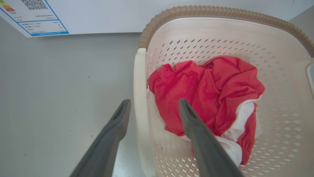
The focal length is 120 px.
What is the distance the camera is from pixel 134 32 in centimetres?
29.6

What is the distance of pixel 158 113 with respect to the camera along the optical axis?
0.841 ft

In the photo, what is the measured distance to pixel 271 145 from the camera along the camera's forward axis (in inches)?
8.60

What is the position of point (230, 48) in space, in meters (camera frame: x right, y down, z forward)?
(0.142, -0.071, 0.226)

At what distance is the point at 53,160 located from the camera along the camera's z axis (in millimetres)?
222

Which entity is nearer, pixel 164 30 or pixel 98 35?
pixel 164 30

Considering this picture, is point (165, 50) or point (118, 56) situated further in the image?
point (118, 56)

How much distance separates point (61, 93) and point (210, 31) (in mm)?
311

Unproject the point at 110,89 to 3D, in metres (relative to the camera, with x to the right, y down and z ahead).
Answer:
(-0.100, 0.011, 0.267)

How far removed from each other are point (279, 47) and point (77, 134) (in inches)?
16.32

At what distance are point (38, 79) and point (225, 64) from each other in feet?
1.290

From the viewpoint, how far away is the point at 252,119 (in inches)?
7.48

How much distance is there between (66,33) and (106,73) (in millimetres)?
111

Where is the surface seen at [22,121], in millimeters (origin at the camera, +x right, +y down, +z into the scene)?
(-268, 74, 230)

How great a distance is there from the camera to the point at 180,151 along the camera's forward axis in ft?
0.784

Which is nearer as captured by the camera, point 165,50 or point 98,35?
point 165,50

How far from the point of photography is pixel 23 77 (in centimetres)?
25.3

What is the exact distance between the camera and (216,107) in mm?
216

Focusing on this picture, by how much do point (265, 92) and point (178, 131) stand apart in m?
0.204

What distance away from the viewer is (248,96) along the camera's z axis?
0.191 m

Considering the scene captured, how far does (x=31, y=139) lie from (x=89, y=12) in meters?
0.268
